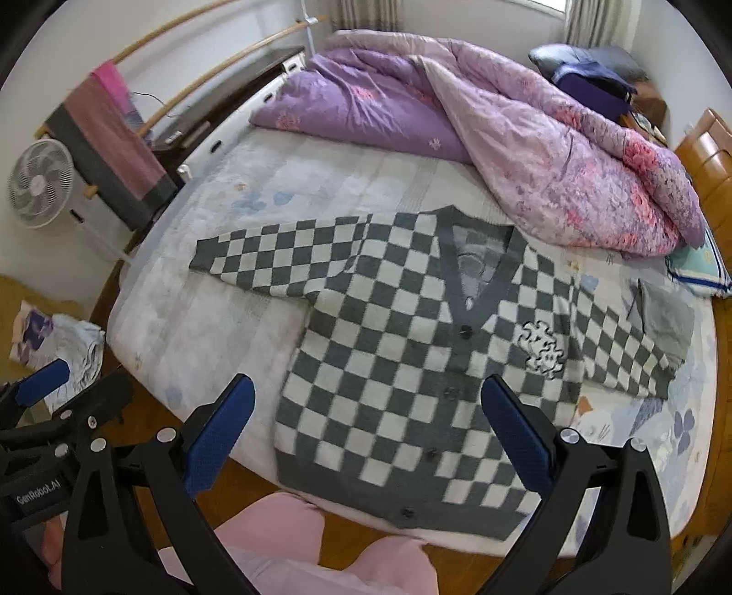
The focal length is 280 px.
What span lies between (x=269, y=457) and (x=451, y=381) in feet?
1.210

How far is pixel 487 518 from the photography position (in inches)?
14.84

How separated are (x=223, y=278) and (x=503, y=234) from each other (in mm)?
668

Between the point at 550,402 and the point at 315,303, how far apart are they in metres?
0.503

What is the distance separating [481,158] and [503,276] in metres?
0.330

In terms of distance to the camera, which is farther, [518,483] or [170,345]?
[170,345]

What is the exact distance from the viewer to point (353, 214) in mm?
644

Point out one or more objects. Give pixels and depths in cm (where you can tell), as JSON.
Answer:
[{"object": "folded grey garment", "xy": [664, 321]}, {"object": "grey-and-white checked cardigan", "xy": [412, 353], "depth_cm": 50.4}]

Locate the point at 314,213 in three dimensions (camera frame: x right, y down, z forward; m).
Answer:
(-0.129, -0.204, 0.650)

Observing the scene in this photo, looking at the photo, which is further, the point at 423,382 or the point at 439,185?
the point at 439,185

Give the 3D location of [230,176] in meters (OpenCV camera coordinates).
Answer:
(-0.412, -0.362, 0.718)

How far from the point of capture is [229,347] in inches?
21.04

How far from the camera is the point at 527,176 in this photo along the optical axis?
595 millimetres

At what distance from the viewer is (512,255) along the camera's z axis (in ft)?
1.904

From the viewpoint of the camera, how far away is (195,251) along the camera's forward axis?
0.625 metres

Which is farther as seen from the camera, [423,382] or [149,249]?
[149,249]

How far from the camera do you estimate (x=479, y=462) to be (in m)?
0.419

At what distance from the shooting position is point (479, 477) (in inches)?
16.11
